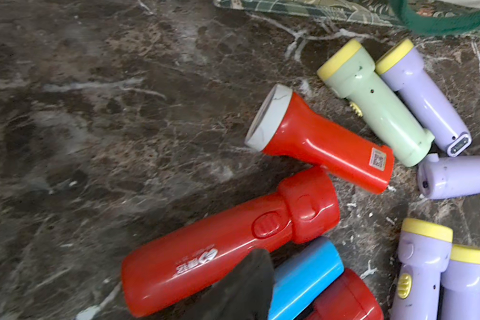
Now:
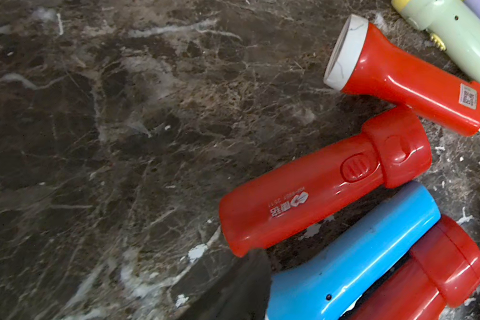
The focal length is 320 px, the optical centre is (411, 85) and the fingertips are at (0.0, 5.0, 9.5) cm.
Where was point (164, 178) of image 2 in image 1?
[60, 236]
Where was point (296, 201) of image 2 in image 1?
[204, 258]
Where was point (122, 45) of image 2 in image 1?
[34, 99]
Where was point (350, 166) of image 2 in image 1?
[261, 224]
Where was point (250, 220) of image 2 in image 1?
[154, 279]
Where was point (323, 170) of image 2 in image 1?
[234, 228]
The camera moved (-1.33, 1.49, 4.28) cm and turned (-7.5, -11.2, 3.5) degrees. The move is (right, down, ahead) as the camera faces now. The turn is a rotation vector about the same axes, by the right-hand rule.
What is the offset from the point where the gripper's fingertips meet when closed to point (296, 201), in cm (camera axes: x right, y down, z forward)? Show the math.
Same point in image 1: (204, 258)
Lens distortion: small
Corrected for the turn = (204, 258) rotated by (7.5, 11.2, -3.5) degrees = (300, 203)
Parallax in x = 300 − 296 = 4 px, too small to triangulate
Depth by eye ≈ 17.3 cm
Right of the camera ≈ -6.2 cm
Down from the camera ≈ 5.9 cm
Offset = (right, down, depth) − fingertips = (-6.2, 5.9, 17.3) − (0.0, 5.0, 9.5) = (-6.2, 0.9, 7.8) cm
Would closing now pinch that exact spot? no
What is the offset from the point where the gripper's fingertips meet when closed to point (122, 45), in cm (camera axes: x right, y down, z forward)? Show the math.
Same point in image 1: (34, 99)
Lens distortion: small
Corrected for the turn = (34, 99) rotated by (7.5, 11.2, -3.5) degrees = (157, 75)
Parallax in x = 157 − 122 = 35 px
Pixels from centre = 157 − 411 = -254 px
Depth = (focal length × move right − pixels from centre × move ahead) / parallax = (320 × (-1.33) − (-254) × 4.28) / 35 = (-425.6 − (-1087.12)) / 35 = 661.52 / 35 = 18.9 cm
Right of the camera ≈ -17.1 cm
Down from the camera ≈ -2.2 cm
Offset = (right, down, depth) − fingertips = (-17.1, -2.2, 18.9) − (0.0, 5.0, 9.5) = (-17.1, -7.2, 9.4) cm
Would closing now pinch that exact spot? no
